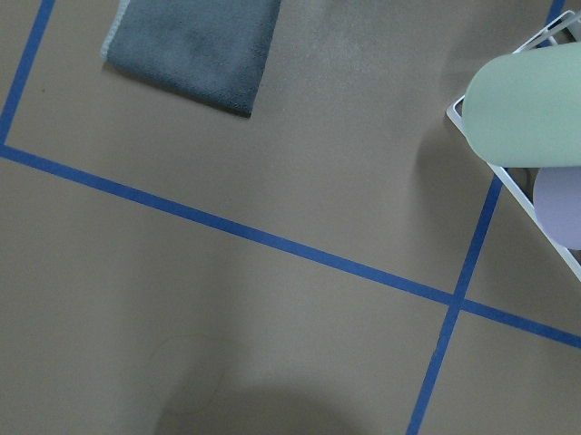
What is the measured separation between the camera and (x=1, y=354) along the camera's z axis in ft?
1.111

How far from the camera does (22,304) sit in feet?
1.112

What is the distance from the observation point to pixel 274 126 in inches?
13.64

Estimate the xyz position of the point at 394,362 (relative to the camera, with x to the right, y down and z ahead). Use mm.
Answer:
(87, 123, 354)

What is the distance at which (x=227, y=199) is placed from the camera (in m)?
0.345

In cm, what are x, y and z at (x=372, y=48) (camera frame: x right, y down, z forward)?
(6.7, -14.0, 34.9)

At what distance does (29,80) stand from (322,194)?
25.4 centimetres

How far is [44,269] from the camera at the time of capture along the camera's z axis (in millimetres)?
339

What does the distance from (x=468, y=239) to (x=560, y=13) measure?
0.687 feet

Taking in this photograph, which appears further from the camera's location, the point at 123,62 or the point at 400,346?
the point at 400,346

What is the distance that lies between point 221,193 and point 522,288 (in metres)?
0.267

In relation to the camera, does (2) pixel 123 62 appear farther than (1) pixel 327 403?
No

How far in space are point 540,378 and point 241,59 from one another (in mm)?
368

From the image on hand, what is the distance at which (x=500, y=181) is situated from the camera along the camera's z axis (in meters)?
0.355

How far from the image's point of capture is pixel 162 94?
342mm

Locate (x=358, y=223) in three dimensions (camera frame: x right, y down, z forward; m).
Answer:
(0.056, 0.006, 0.351)

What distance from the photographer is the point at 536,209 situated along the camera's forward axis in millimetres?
294

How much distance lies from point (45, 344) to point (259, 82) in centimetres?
27.5

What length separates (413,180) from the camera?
1.155 ft

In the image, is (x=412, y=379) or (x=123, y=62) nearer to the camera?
(x=123, y=62)

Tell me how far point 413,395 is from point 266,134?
9.93 inches
